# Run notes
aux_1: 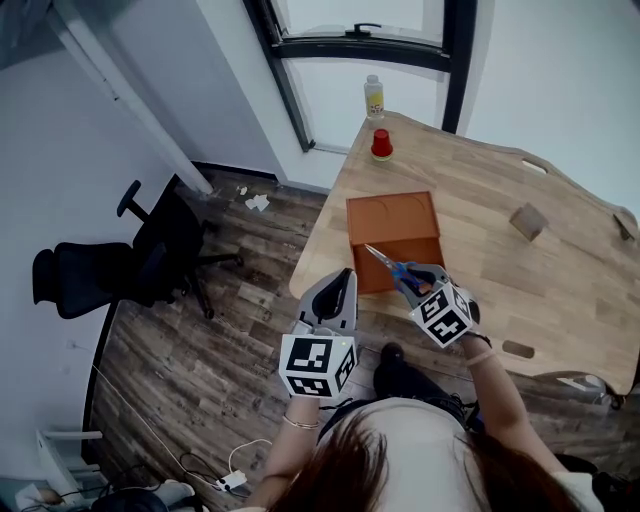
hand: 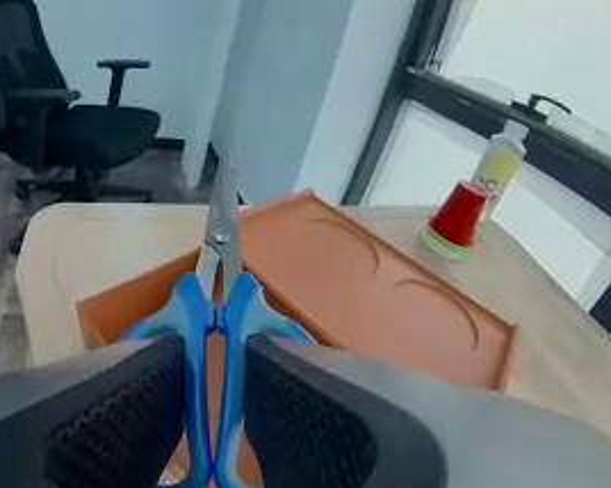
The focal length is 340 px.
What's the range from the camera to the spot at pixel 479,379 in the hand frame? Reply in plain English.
Roughly 258 millimetres from the viewpoint.
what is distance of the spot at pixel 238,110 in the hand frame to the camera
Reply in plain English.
1684 millimetres, roughly.
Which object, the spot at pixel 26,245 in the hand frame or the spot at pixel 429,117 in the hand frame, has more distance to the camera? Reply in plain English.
The spot at pixel 429,117 in the hand frame.
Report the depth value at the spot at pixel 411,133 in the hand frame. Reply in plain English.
Somewhere near 1219 millimetres.
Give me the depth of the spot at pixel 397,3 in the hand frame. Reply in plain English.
Maybe 966 millimetres.
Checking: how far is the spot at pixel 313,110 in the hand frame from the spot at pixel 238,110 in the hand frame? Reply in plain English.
Roughly 717 millimetres in a straight line.
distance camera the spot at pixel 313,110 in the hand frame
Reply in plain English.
Roughly 1125 millimetres from the viewpoint.
